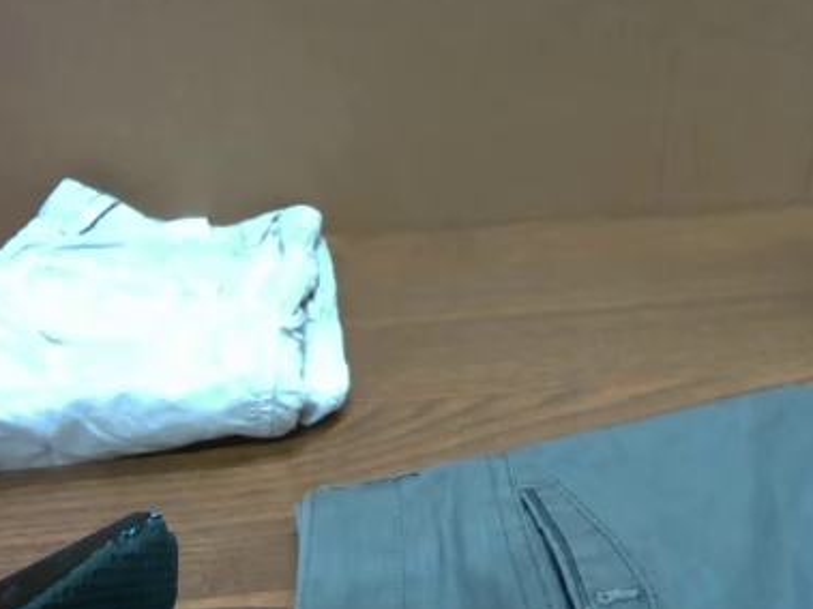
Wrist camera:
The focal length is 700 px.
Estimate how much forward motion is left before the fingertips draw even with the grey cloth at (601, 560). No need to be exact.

0.12 meters

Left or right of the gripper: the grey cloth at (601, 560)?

Right

